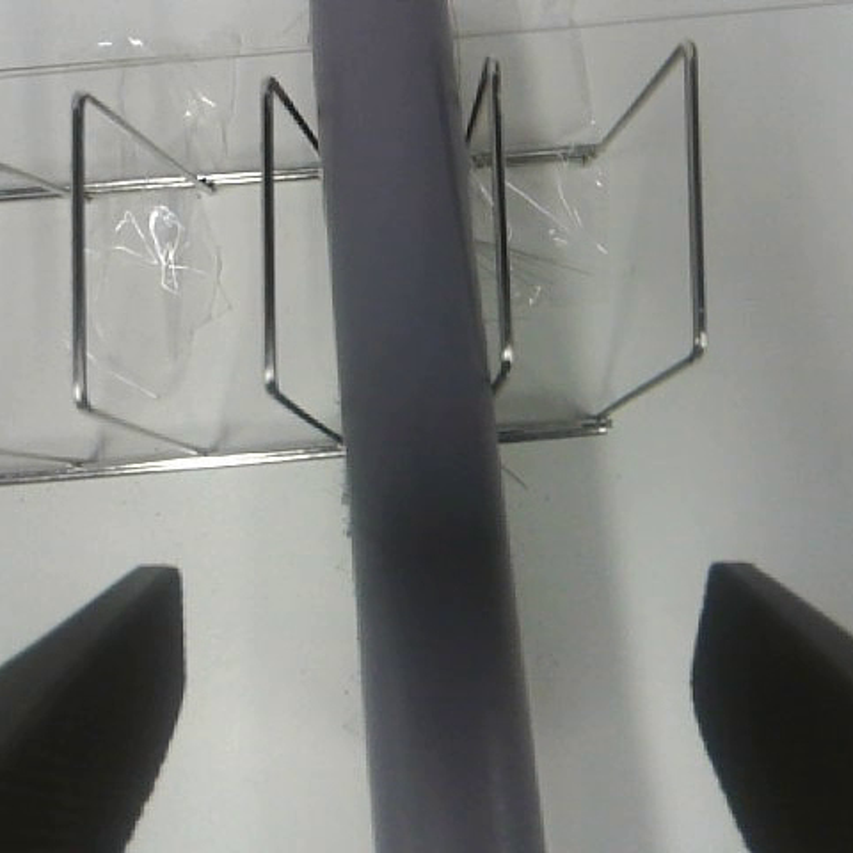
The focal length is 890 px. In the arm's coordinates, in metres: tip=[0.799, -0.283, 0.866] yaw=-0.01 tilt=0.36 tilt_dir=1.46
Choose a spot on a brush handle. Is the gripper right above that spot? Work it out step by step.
Brush handle: at (413, 445)
Spot straight below the gripper: (428, 573)
Error right in the image ≈ -0.003 m
Error up in the image ≈ 0.023 m
Image right, in the arm's axes = (cos(yaw), sin(yaw)) = (cos(-0.01), sin(-0.01)) = (1.000, -0.010)
Image up, in the arm's axes = (-sin(yaw), cos(yaw)) = (0.010, 1.000)
Move = error right × image right + error up × image up = -0.003 × (1.000, -0.010) + 0.023 × (0.010, 1.000) = (-0.003, 0.023) m
Target = tip + move = (0.799, -0.283) + (-0.003, 0.023) = (0.796, -0.260) m
Length of the move = √((-0.003)² + 0.023²) = 0.023 m
Lined up (within 0.02 m)? 0.023 ≥ 0.02, so no
